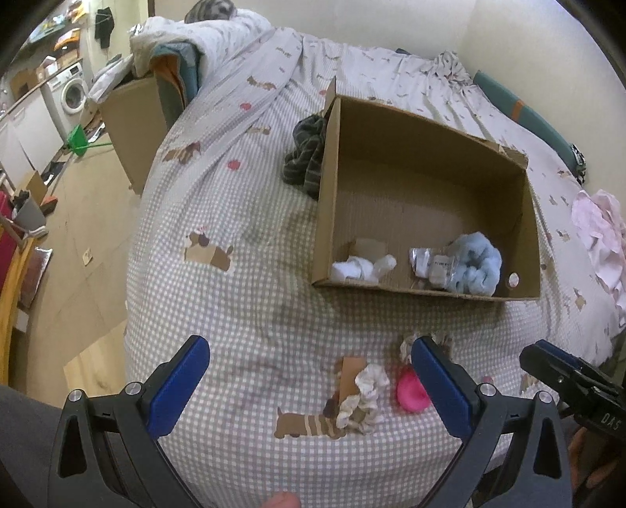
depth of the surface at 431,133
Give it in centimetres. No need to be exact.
about 23 cm
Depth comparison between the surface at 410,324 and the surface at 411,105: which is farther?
the surface at 411,105
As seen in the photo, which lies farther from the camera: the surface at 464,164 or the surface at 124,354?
the surface at 464,164
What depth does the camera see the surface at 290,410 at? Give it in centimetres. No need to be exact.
about 18 cm
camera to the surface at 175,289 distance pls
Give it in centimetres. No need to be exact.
about 23 cm
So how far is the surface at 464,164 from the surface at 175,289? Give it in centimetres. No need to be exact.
about 39 cm
